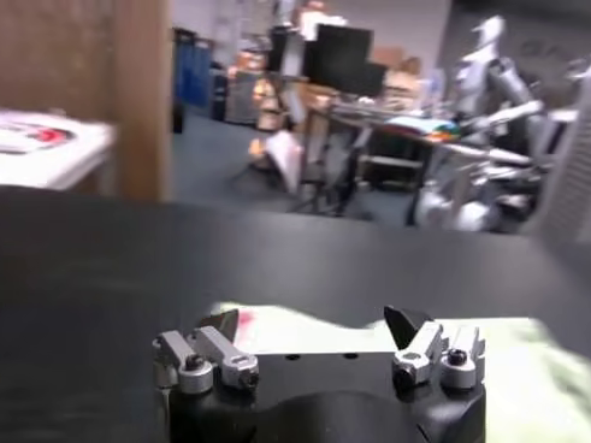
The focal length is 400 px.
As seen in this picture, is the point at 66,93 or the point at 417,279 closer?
the point at 417,279

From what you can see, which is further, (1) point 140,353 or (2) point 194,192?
(2) point 194,192

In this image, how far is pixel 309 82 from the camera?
221.0 centimetres

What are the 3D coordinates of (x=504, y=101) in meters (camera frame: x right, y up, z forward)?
(1.383, 0.790, 2.587)

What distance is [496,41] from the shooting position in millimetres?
2628

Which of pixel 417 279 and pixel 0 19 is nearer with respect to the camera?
pixel 417 279

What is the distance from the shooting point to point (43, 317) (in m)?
0.303

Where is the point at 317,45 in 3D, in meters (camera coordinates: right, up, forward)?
(0.116, 0.948, 2.124)

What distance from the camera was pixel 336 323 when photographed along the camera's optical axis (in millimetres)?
359

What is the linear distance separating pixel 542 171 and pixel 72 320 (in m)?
1.740

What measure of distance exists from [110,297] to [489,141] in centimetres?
275.3

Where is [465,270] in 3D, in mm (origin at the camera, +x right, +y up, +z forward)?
(219, -63, 506)

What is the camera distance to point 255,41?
6.551m

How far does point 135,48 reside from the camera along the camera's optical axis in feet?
3.306

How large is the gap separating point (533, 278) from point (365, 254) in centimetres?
22.9

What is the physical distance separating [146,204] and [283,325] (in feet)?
0.991

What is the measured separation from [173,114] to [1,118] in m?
4.268

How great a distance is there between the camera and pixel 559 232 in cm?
138.2

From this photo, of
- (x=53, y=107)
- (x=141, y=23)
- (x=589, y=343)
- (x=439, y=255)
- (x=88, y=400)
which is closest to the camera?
(x=88, y=400)

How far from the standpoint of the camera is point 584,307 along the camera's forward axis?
0.465m

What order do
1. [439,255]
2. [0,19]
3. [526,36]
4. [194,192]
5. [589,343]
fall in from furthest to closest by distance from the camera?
[526,36]
[194,192]
[0,19]
[439,255]
[589,343]

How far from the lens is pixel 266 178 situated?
3.640 m

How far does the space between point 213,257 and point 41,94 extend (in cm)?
107.8
